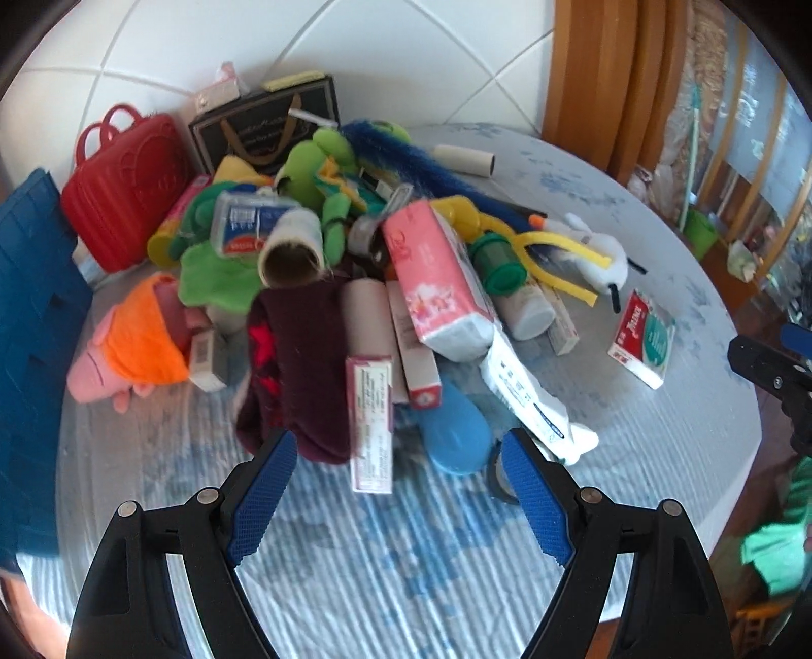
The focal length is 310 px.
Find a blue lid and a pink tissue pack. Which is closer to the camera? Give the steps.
Blue lid: at (454, 431), depth ≈ 23.4 cm
Pink tissue pack: at (437, 284), depth ≈ 20.5 cm
Comparison: 20.5 < 23.4
Closer to the camera: pink tissue pack
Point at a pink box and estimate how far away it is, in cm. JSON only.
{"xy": [373, 406], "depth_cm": 19.4}
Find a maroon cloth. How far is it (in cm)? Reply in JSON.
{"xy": [300, 355], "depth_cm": 17.9}
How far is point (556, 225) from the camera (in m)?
0.306
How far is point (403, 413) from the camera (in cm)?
25.2
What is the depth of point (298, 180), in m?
0.323
